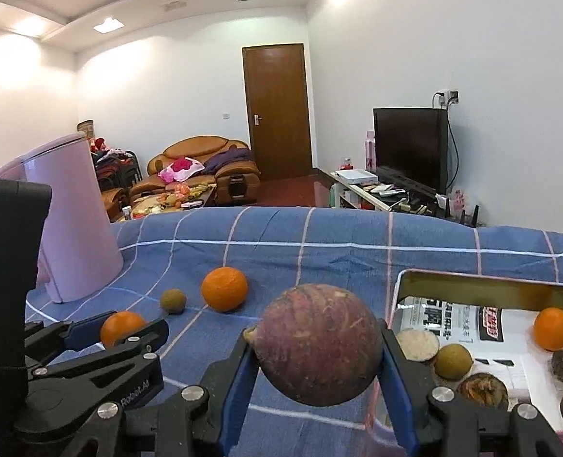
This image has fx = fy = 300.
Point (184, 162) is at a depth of 3.42 metres.
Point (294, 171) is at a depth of 4.49 metres.
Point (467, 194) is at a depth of 1.32 metres.
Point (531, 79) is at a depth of 0.76 metres.
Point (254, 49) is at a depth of 3.79 metres.
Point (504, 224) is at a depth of 1.07 metres.
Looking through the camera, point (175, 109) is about 3.86 metres away.
